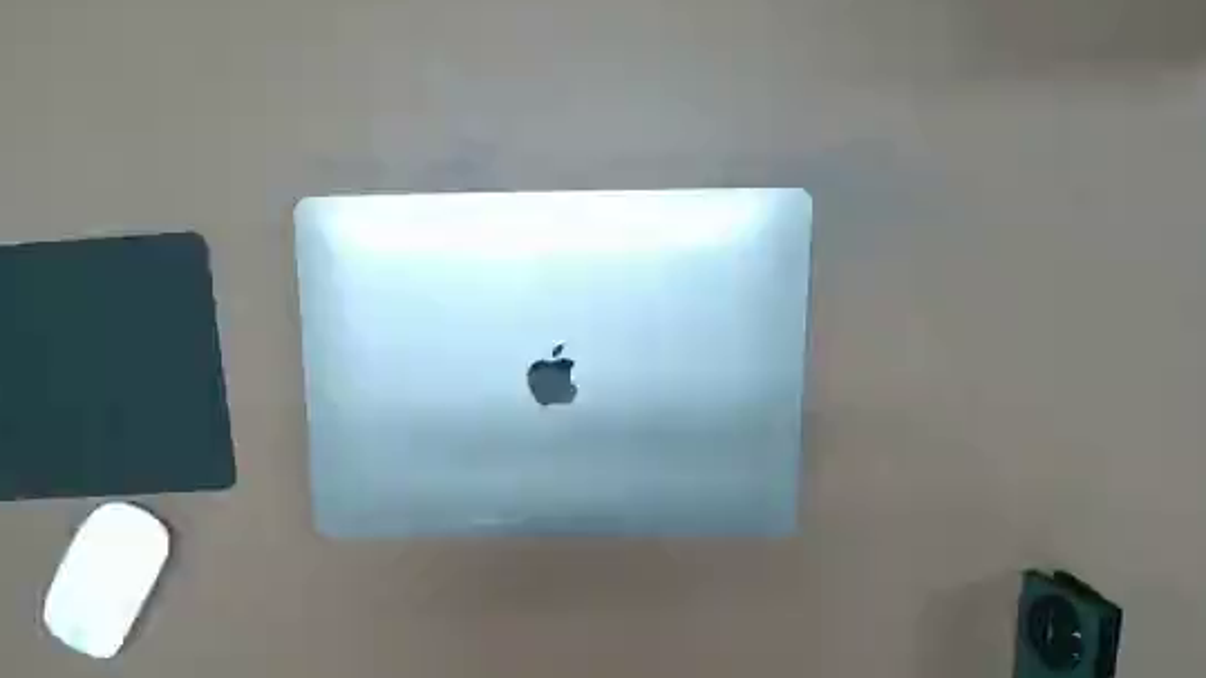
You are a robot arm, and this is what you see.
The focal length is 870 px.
<question>If this photo were rotated 180 degrees, would the white mouse end up left of centre?</question>
<answer>no</answer>
<question>Which of the closed silver laptop or the white mouse has the larger y coordinate if y increases upward in the image?</question>
<answer>the closed silver laptop</answer>
<question>To stack the closed silver laptop on top of the white mouse, which way across the picture must the closed silver laptop be moved, left or right?</question>
<answer>left</answer>
